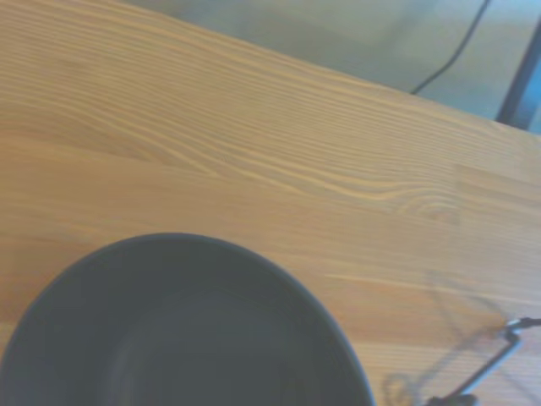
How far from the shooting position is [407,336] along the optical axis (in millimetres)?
313

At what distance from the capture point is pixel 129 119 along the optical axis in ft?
0.890

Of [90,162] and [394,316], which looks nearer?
[90,162]

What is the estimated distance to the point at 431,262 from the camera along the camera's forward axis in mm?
335

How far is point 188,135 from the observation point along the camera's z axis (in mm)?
283

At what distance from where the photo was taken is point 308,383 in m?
0.225

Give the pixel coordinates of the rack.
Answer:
[489,367]

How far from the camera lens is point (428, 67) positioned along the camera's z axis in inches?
30.33

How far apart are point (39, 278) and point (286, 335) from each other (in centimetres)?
11.4

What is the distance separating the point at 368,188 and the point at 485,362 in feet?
0.441

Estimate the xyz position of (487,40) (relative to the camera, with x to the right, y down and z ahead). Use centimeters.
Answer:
(29.7, -22.6, 71.5)

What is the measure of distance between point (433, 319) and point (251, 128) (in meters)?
0.162

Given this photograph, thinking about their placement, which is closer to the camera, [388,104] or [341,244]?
[341,244]

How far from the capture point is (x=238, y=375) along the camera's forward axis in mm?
227

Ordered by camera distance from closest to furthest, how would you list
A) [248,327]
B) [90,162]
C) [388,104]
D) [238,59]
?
[248,327]
[90,162]
[238,59]
[388,104]

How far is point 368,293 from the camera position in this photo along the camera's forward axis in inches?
12.15

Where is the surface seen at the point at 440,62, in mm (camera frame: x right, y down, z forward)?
(250, -209, 762)

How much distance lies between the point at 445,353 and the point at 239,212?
0.156 meters
